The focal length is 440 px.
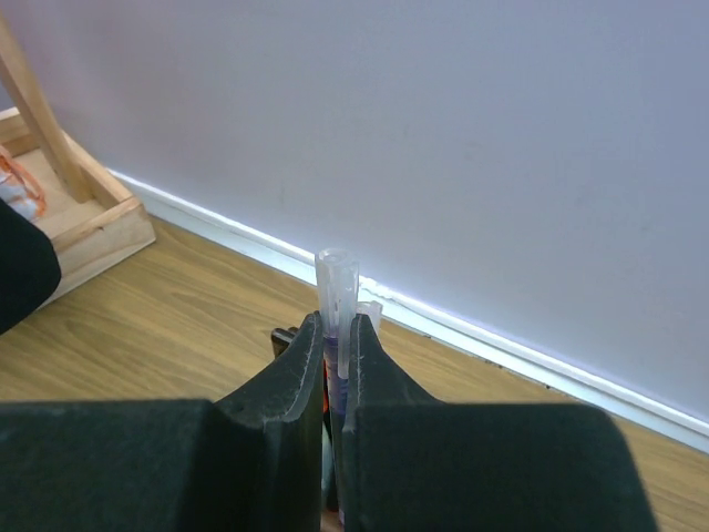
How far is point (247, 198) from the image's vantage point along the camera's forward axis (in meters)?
0.459

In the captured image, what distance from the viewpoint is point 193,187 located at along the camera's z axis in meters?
0.486

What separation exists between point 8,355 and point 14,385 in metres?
0.031

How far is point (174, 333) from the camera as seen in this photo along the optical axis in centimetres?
39.3

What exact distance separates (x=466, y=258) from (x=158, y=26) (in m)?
0.327

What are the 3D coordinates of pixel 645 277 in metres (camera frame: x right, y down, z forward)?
(0.216, 0.007, 0.323)

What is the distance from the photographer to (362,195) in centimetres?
38.8

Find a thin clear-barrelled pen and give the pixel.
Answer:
(335, 290)

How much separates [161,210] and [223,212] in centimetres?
8.1

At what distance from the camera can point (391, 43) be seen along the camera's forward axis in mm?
287

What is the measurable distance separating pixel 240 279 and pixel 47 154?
234 millimetres

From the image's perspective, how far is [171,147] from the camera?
0.458 m

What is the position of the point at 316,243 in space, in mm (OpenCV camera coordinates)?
(-43, -26, 459)

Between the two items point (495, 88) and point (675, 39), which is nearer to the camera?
point (675, 39)

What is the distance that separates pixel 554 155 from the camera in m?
0.291

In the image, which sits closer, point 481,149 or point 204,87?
point 481,149

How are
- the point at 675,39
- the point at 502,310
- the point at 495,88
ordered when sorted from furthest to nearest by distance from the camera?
1. the point at 502,310
2. the point at 495,88
3. the point at 675,39

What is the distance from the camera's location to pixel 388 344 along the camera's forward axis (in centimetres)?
40.7

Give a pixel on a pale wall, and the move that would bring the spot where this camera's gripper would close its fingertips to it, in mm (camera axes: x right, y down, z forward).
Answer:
[443, 133], offset (68, -117, 165)
